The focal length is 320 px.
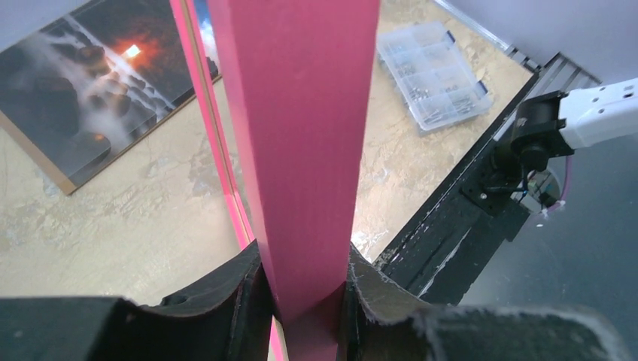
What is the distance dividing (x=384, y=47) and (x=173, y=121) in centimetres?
39.0

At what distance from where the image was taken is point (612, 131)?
14.69 inches

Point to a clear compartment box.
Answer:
[432,64]

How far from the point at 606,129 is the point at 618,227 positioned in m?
0.259

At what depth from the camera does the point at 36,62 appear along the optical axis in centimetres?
54.7

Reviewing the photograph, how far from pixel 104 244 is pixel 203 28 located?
411 millimetres

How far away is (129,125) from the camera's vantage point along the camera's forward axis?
519 mm

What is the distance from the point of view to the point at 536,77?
63.4 cm

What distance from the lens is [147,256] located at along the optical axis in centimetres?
45.6

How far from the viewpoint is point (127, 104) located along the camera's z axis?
0.533 meters

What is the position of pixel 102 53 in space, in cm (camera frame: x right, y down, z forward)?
(-39.1, -23.0, 56.5)

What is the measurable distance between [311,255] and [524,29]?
2.590ft

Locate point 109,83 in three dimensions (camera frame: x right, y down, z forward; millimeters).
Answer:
(-365, -171, 544)

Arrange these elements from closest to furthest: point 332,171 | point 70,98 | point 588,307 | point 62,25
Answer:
point 332,171
point 588,307
point 70,98
point 62,25

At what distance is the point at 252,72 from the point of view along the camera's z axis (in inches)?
1.94

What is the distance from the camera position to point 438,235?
50.4 centimetres

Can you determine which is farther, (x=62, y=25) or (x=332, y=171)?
(x=62, y=25)

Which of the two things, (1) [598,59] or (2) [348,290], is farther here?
(1) [598,59]
